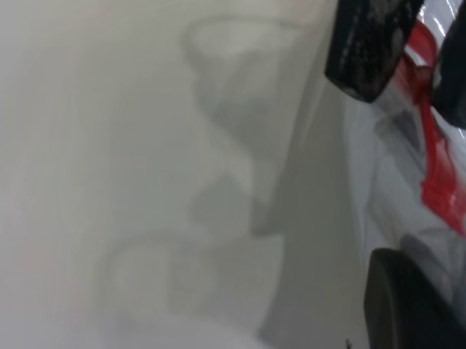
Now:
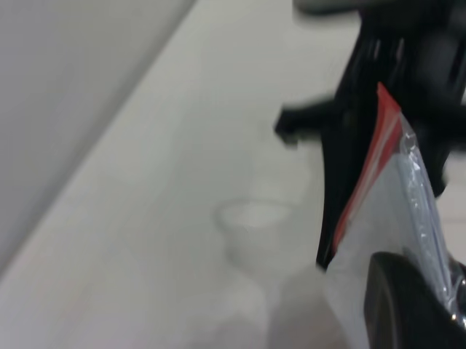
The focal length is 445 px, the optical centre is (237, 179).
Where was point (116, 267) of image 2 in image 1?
[26, 84]
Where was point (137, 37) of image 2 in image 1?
out of view
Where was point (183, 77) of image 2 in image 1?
out of view
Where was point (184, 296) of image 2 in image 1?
[128, 118]
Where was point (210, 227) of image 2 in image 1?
[162, 25]
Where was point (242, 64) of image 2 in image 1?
out of view
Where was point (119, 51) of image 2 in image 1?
out of view
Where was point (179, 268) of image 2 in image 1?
[119, 82]
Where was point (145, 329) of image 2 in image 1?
[74, 163]
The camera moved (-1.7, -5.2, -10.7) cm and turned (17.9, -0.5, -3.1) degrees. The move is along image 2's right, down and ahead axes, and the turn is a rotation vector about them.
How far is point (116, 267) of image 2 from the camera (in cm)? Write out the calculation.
Same point in image 1: (26, 84)
Lens distortion: small
Corrected for the turn = (26, 84) rotated by (-17.9, 0.5, 3.1) degrees = (37, 214)
Disparity in x = 37 − 116 = -79 px
Pixels from centre = 37 − 237 = -200 px
Depth = (focal length × move right − pixels from centre × move ahead) ÷ disparity = (445 × (-1.7) − (-200) × (-10.7)) ÷ (-79) = (-756.5 − 2140) ÷ (-79) = -2896.5 ÷ (-79) = 36.7 cm
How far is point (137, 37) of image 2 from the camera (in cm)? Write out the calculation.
Same point in image 1: out of view, so can't triangulate
Depth ≈ 52.2 cm
